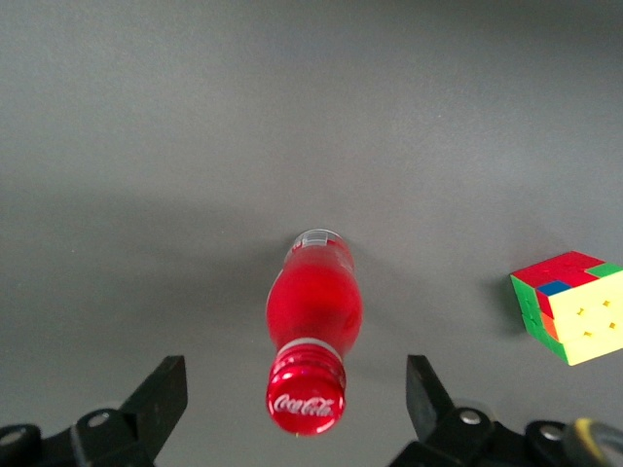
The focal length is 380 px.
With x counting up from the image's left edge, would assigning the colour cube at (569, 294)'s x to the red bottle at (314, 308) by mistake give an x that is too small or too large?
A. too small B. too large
B

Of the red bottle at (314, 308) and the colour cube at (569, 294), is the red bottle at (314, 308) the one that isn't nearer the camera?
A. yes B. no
B

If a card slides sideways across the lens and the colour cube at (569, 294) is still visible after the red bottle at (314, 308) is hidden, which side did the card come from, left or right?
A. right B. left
B

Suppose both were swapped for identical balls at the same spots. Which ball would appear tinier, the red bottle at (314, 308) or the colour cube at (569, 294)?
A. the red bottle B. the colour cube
B

